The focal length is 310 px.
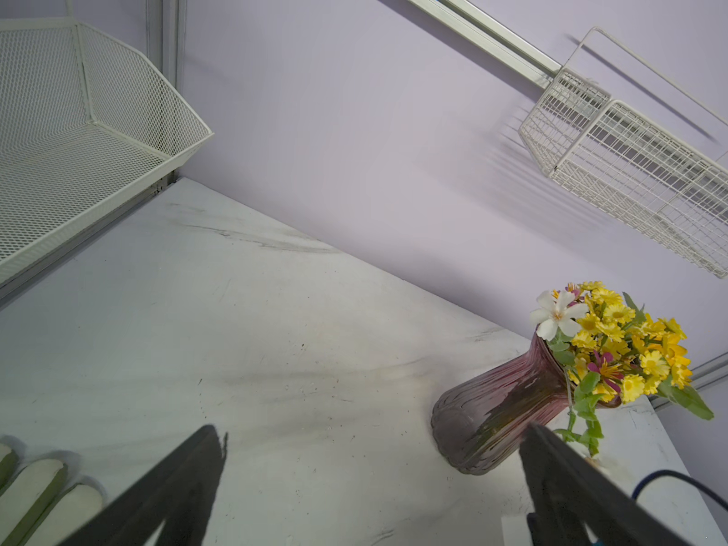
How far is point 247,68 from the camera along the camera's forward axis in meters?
0.471

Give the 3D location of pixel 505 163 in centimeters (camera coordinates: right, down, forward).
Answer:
(23.2, -16.8, 48.9)

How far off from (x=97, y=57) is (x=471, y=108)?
451 millimetres

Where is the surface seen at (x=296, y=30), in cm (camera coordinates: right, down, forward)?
(-9.3, -32.0, 43.2)

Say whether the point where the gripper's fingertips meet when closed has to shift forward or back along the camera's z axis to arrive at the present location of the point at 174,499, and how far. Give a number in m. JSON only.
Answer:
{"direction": "back", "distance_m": 0.020}

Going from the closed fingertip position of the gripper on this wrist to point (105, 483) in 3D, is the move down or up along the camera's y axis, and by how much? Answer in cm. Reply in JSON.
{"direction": "down", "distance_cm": 12.3}

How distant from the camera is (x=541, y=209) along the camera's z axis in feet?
1.726

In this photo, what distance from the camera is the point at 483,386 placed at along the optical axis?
1.286 feet

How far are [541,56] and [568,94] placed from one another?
5.9cm

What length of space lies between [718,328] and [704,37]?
579 millimetres

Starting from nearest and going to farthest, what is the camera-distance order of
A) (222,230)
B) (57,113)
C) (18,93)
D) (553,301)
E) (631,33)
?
(553,301) < (18,93) < (57,113) < (631,33) < (222,230)

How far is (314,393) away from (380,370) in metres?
0.111

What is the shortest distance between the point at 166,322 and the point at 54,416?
0.404 feet

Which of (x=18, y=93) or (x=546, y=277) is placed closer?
(x=18, y=93)

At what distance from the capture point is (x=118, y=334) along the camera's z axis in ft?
1.187

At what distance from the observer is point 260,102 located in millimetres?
496

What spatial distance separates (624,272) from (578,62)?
392 mm

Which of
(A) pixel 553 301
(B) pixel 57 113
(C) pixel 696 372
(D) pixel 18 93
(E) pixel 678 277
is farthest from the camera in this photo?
(C) pixel 696 372

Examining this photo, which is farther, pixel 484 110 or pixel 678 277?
pixel 678 277

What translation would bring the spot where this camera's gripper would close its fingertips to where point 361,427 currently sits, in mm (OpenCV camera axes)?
(-7, 139, 307)

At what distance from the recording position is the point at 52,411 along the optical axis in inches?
11.71

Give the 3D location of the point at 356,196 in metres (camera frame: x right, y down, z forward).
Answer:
(-0.012, -0.131, 0.563)

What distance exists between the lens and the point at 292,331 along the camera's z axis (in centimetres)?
45.4

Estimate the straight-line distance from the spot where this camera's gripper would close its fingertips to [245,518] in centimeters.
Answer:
29.1

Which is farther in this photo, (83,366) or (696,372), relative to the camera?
(696,372)

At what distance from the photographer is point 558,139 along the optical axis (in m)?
0.433

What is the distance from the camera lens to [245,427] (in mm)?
350
